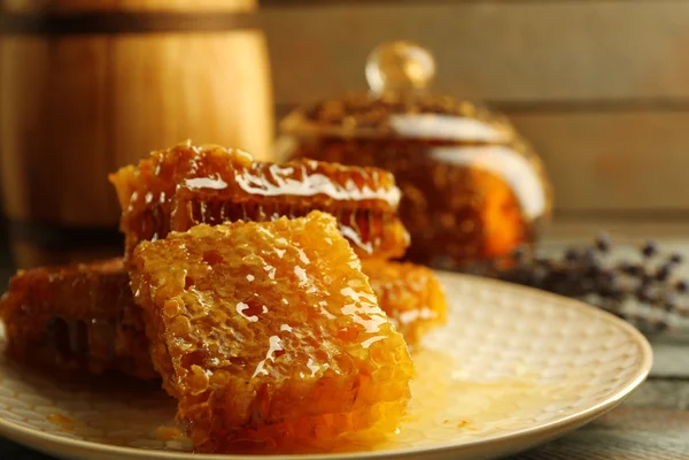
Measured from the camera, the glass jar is 55.0 centimetres away.
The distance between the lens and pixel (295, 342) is 35.5 centimetres.
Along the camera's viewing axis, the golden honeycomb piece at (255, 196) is 39.7 centimetres out.
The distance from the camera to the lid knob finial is 56.4 centimetres.
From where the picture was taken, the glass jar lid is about 55.9 centimetres away.
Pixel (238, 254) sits 37.1 centimetres from the camera.
